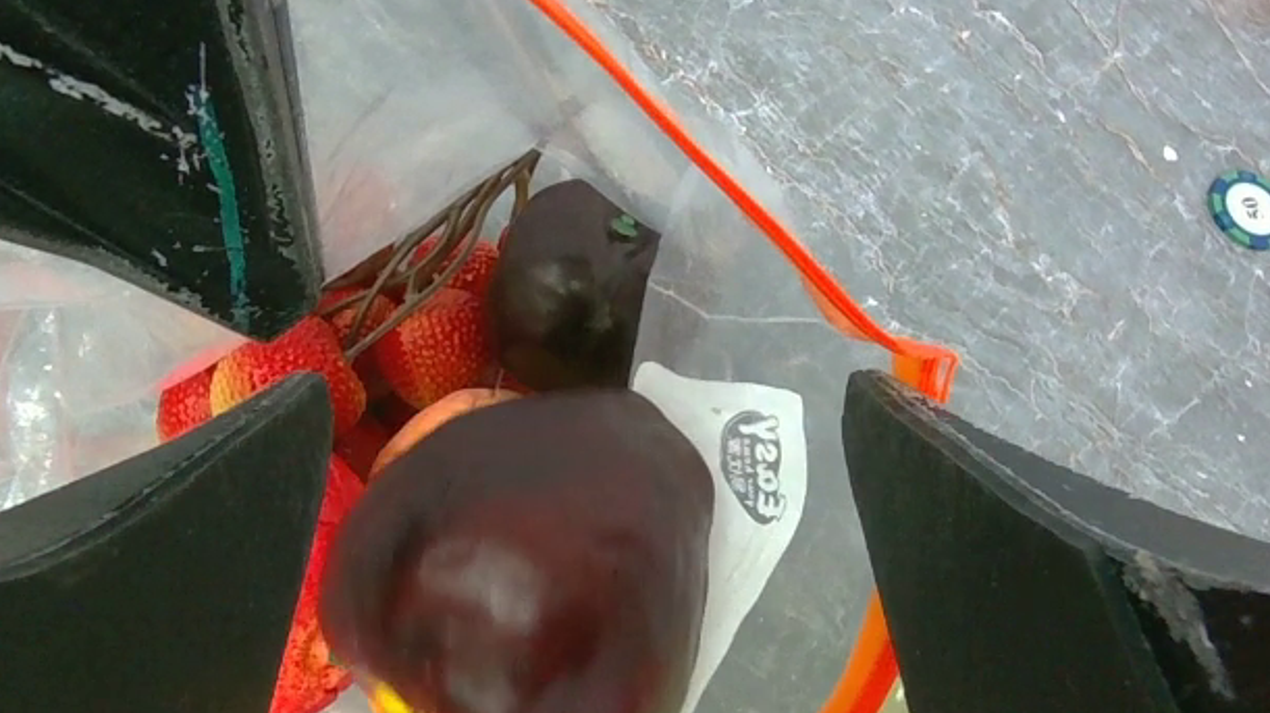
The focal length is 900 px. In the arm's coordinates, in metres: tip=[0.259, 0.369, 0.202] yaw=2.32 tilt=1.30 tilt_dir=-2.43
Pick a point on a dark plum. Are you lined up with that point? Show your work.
Dark plum: at (528, 595)
Spot straight below the gripper: (566, 433)
Gap right in the picture ≈ -0.007 m
Gap up in the picture ≈ -0.031 m
Picture right, in the arm's axes = (cos(yaw), sin(yaw)) = (cos(2.32), sin(2.32)) = (-0.681, 0.732)
Picture up, in the arm's axes = (-sin(yaw), cos(yaw)) = (-0.732, -0.681)
Move = gap right × picture right + gap up × picture up = -0.007 × (-0.681, 0.732) + (-0.031) × (-0.732, -0.681) = (0.027, 0.016) m
Target = tip + move = (0.259, 0.369) + (0.027, 0.016) = (0.286, 0.385) m
Length of the move = √(0.027² + 0.016²) = 0.031 m
Lined up (within 0.02 m)? 0.031 ≥ 0.02, so no
